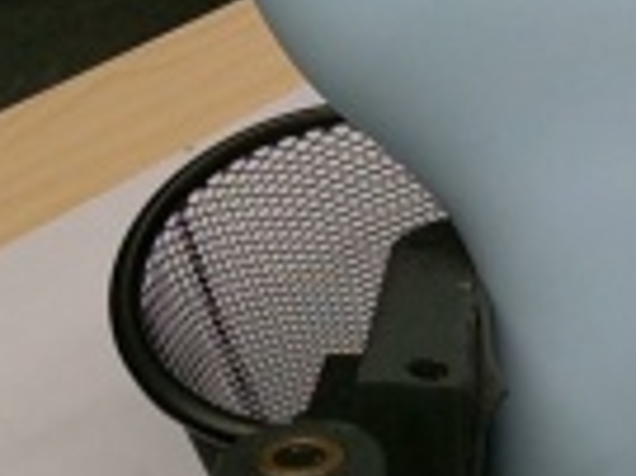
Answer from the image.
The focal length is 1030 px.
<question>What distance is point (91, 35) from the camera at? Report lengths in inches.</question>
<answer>~65.0 in</answer>
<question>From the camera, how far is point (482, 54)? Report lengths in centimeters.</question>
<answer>~7.9 cm</answer>
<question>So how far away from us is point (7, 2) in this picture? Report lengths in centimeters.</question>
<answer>~174.1 cm</answer>
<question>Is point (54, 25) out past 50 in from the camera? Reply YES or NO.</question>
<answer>YES</answer>
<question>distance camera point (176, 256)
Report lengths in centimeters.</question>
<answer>~22.0 cm</answer>
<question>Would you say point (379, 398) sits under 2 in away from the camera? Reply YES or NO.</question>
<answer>NO</answer>
